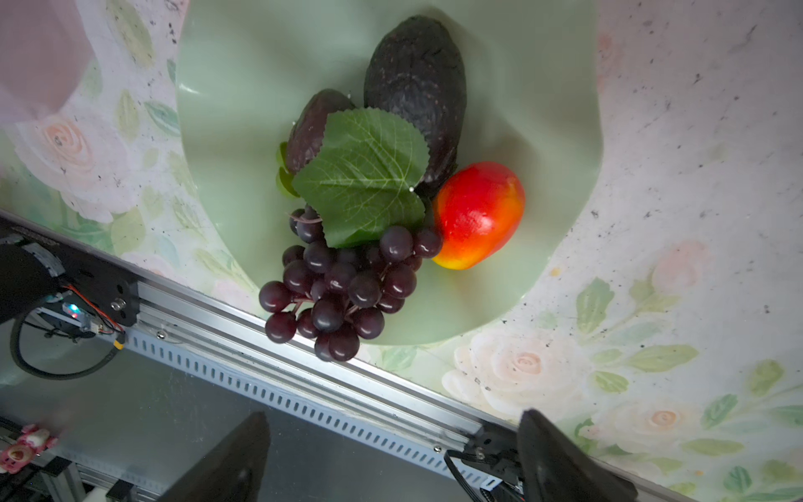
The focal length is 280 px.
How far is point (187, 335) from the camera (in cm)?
32.3
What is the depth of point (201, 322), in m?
0.315
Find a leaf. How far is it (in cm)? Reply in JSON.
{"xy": [365, 174], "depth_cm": 15.7}
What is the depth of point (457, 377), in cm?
29.7
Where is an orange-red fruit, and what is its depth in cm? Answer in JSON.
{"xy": [478, 212], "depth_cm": 14.4}
